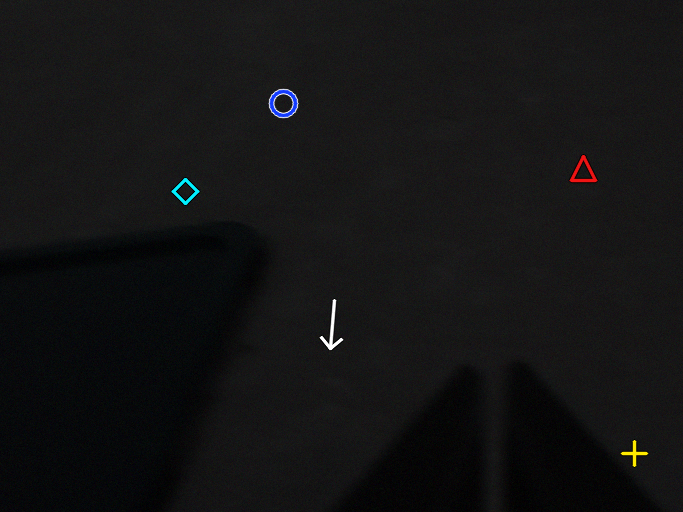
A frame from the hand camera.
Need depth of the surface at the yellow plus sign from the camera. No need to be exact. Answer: 27 centimetres
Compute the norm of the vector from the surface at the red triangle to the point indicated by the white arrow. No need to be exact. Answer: 13 centimetres
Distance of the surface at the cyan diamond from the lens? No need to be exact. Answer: 46 centimetres
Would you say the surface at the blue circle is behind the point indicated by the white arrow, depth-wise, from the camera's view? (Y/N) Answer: Y
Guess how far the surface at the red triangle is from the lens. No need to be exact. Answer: 39 centimetres
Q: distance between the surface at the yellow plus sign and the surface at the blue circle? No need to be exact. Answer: 30 centimetres
